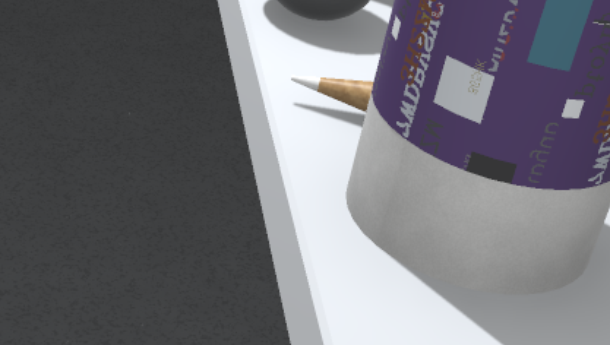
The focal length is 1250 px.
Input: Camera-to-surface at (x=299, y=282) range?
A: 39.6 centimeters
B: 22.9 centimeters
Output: A
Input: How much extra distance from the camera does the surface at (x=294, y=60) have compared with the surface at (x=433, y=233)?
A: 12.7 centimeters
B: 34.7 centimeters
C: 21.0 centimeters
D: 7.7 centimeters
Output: A
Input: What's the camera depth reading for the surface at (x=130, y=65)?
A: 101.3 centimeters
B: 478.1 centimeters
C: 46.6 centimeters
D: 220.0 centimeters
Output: D
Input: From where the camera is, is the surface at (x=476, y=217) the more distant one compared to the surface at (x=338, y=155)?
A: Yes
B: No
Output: B
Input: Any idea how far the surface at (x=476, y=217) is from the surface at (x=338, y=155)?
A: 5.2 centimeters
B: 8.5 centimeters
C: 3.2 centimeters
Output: B
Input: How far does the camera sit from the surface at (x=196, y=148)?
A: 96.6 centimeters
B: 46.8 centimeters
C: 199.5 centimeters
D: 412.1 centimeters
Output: C
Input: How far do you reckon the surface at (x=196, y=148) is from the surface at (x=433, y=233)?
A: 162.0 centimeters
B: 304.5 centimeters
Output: A
